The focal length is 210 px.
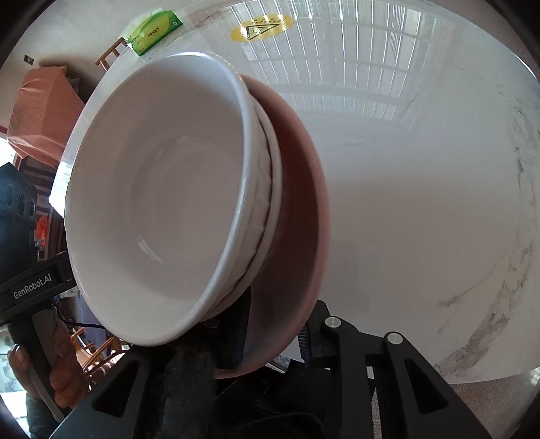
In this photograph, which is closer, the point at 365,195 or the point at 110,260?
the point at 110,260

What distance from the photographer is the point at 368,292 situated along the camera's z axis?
0.131 meters

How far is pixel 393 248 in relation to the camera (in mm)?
131

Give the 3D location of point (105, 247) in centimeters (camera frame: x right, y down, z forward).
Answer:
(-9.0, 1.4, 8.8)

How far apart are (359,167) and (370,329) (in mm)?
122

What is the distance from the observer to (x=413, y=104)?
5.54 inches

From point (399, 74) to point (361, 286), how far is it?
0.698ft

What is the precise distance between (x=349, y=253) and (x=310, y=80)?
16.6cm

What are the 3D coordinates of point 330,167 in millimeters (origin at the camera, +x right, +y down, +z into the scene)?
(46, -40, 153)

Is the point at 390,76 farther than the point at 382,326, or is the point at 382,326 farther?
the point at 390,76

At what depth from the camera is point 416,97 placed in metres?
0.140

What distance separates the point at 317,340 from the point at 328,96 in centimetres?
18.9

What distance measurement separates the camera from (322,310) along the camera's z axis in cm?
8.8

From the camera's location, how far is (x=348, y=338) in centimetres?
6.4

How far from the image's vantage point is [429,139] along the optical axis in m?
0.133

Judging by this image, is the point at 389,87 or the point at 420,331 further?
the point at 389,87

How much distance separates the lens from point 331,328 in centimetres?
7.2
